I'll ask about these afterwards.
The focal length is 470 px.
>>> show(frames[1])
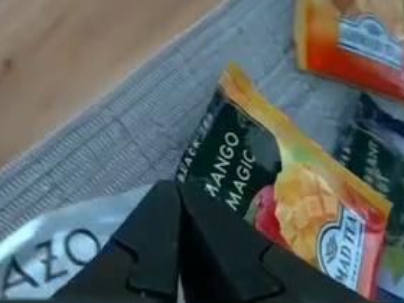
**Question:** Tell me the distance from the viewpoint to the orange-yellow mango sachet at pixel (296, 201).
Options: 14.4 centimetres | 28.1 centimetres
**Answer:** 14.4 centimetres

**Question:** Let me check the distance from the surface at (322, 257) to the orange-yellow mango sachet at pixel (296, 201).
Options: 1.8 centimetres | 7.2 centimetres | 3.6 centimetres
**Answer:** 1.8 centimetres

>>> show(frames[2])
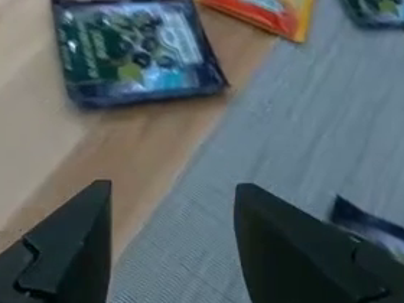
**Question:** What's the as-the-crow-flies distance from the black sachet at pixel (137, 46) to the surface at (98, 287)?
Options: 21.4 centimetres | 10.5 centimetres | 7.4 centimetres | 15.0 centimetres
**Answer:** 15.0 centimetres

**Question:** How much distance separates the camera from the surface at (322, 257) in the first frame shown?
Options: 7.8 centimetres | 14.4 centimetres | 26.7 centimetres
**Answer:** 14.4 centimetres

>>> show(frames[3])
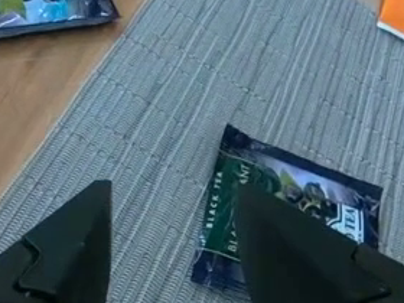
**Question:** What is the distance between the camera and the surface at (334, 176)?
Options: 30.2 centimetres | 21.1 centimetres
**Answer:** 21.1 centimetres

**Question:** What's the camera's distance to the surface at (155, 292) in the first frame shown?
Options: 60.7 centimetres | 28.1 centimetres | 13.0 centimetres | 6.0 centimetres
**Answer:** 6.0 centimetres

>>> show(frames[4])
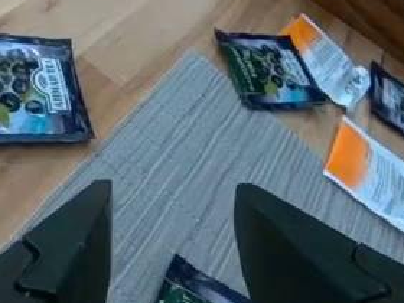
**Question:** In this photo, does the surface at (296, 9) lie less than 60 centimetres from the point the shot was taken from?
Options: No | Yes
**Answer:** Yes

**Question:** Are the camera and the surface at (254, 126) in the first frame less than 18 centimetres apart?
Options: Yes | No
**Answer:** Yes

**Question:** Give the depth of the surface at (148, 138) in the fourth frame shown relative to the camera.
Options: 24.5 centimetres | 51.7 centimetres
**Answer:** 24.5 centimetres

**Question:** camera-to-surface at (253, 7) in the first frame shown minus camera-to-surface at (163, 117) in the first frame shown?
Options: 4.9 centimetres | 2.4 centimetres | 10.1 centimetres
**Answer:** 2.4 centimetres

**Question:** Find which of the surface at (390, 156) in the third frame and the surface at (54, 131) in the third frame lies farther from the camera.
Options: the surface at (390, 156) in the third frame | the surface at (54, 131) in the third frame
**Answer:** the surface at (390, 156) in the third frame

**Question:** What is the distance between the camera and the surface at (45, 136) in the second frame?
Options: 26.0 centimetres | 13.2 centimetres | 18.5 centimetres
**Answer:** 18.5 centimetres

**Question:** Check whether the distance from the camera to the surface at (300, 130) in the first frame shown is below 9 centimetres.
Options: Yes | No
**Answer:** No

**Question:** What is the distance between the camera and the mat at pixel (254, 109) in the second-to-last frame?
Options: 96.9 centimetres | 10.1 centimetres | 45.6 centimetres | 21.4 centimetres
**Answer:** 21.4 centimetres

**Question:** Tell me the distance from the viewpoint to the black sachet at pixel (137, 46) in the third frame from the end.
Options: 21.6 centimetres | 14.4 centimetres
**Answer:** 21.6 centimetres

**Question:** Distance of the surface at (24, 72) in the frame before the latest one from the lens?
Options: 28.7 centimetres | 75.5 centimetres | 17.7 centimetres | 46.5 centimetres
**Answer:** 17.7 centimetres

